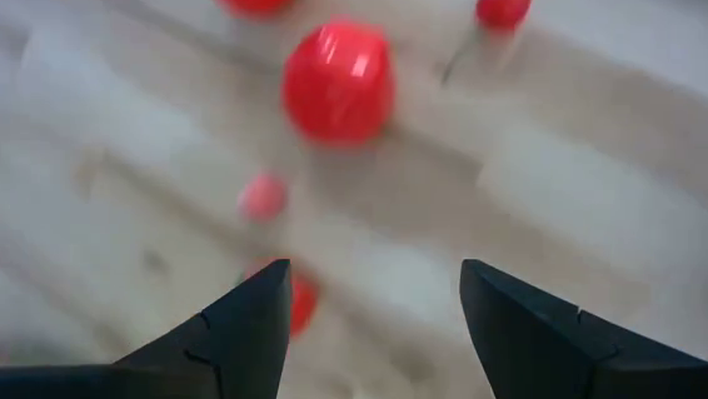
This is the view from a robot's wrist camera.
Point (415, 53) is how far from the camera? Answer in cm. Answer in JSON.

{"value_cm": 21.9}

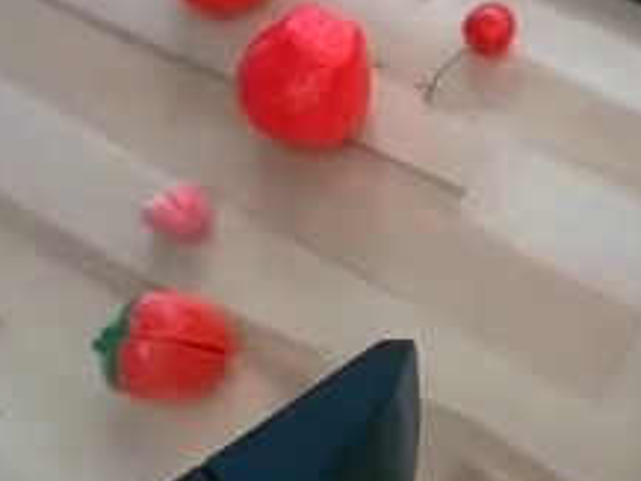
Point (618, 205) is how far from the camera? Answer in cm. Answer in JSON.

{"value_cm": 40.5}

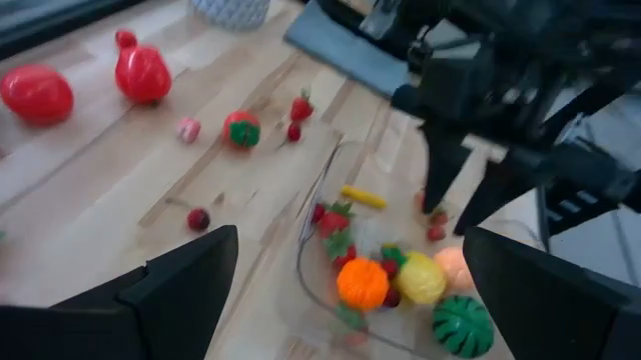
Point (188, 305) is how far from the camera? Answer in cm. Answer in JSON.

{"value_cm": 7.5}

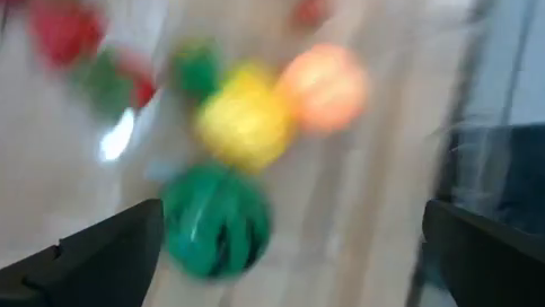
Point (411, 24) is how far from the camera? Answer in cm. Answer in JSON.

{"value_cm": 32.5}

